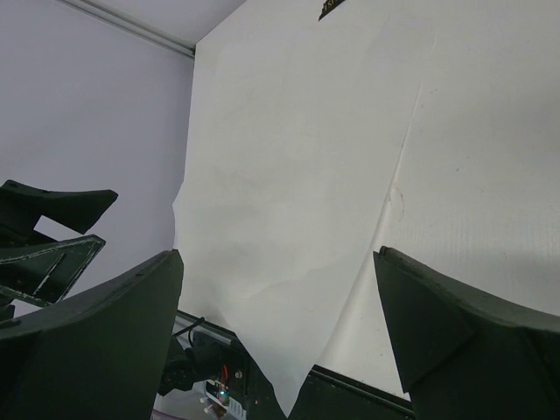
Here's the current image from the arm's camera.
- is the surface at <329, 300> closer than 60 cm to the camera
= Yes.
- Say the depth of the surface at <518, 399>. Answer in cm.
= 6.3
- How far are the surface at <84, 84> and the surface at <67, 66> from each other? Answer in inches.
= 1.9
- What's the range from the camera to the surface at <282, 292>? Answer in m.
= 0.554
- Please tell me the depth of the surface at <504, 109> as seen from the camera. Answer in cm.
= 34.0
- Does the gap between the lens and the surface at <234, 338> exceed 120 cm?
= No.
